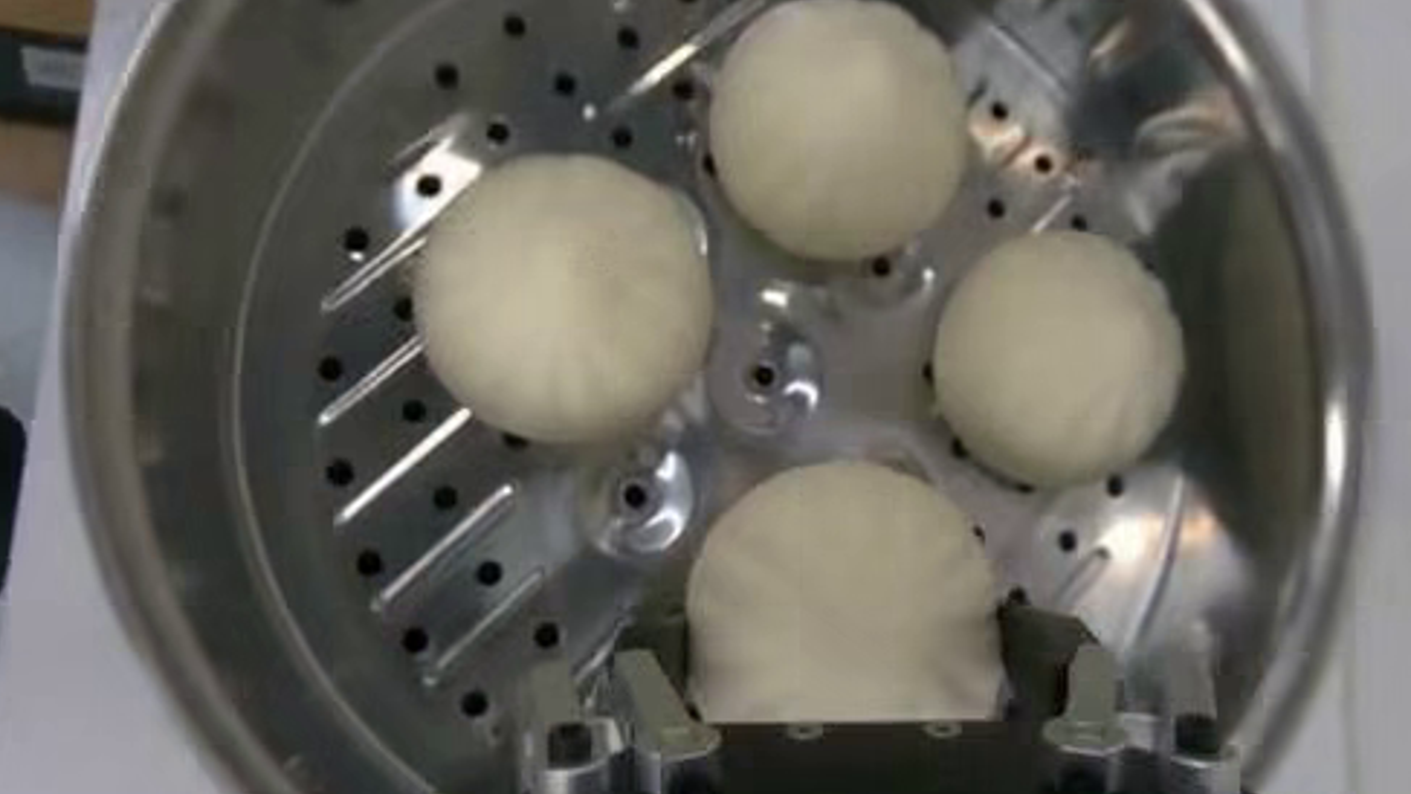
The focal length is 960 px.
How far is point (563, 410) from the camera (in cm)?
23.1
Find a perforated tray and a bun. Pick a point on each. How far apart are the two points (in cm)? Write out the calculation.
Perforated tray: at (427, 517), depth ≈ 25.3 cm
Bun: at (835, 589), depth ≈ 23.4 cm
Difference across the image ≈ 10.9 cm
Depth difference = 25.3 − 23.4 = 1.9 cm
Distance = √(difference across the image² + depth difference²) = √(10.9² + 1.9²) = 11.1 cm
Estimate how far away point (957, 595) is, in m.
0.23
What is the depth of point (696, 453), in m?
0.27
